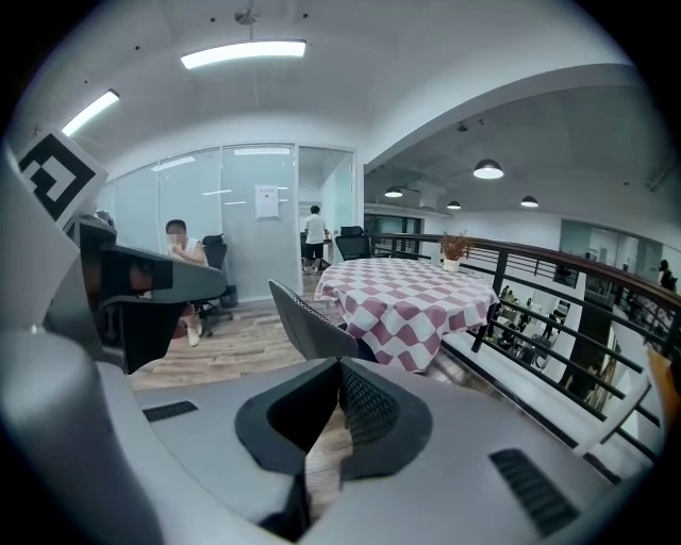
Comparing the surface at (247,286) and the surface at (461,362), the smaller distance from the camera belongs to the surface at (461,362).
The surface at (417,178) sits 4.7 meters from the camera.
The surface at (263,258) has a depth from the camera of 2.3 meters.
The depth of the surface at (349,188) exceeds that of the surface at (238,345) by 1.2 meters.
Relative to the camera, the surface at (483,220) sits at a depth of 4.4 meters.
